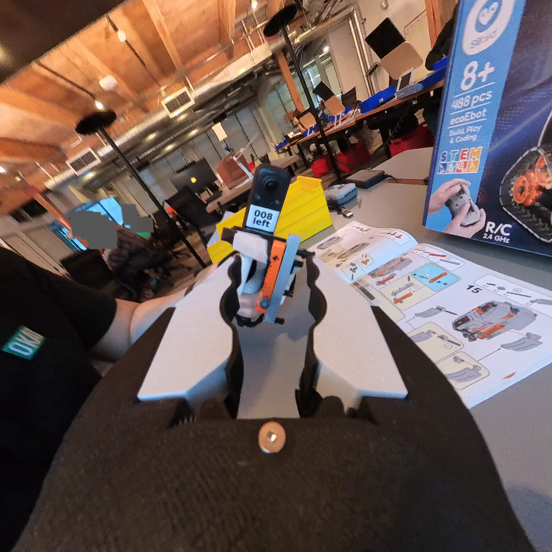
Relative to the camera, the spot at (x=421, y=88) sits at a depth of 1671 millimeters.
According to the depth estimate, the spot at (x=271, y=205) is 299 millimeters from the camera.
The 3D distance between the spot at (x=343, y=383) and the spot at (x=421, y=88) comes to 2353 millimeters.
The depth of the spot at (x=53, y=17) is 2069 millimeters.
